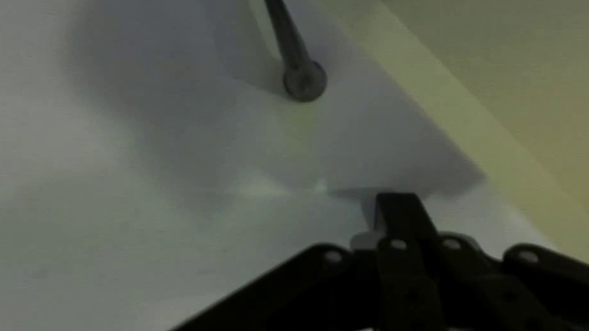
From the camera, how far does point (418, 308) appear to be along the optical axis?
0.092m

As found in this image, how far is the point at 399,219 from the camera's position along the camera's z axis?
14.3 centimetres

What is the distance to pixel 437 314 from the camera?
0.296 feet

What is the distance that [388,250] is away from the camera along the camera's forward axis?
0.124 meters

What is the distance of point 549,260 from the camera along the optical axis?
0.377ft

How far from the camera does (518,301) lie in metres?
0.093

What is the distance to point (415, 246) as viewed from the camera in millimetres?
126

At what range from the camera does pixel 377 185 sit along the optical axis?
18.0cm
